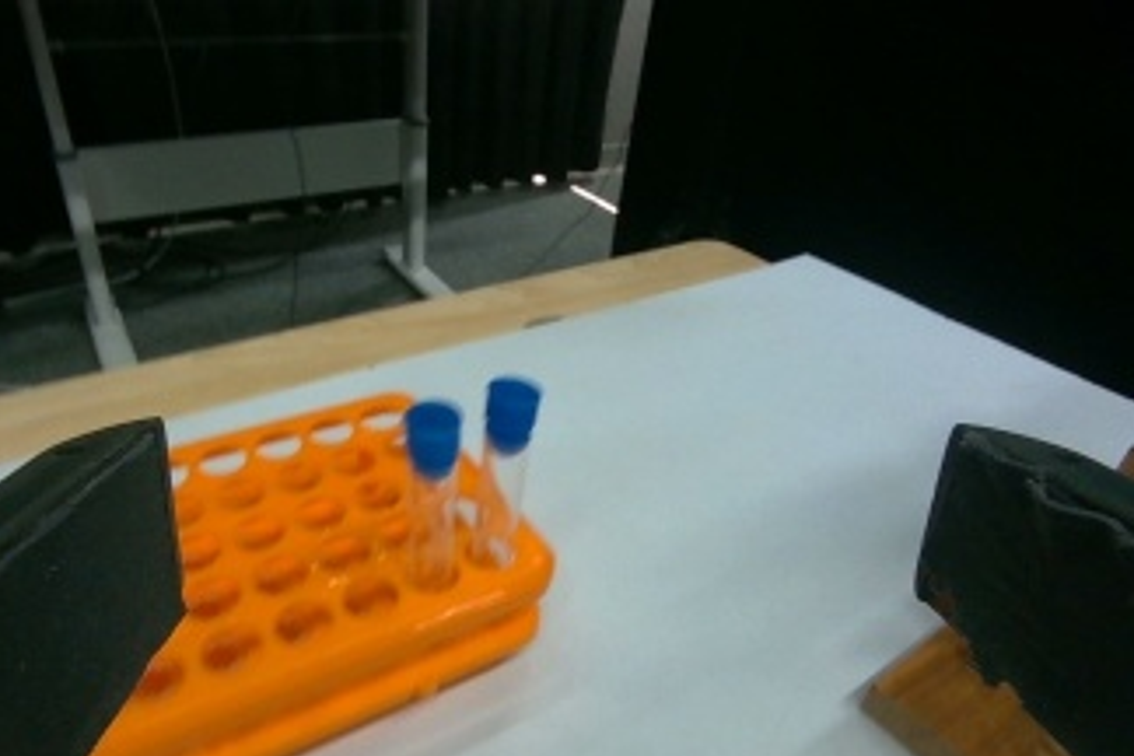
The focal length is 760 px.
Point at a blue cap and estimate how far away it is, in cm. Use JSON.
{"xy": [432, 418], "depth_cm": 21.1}
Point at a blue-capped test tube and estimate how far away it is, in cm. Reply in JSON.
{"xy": [516, 397], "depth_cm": 22.1}
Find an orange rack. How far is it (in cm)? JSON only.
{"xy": [313, 642], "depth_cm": 22.9}
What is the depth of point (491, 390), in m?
0.223
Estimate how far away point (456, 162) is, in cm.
240.0
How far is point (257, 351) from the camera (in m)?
0.491
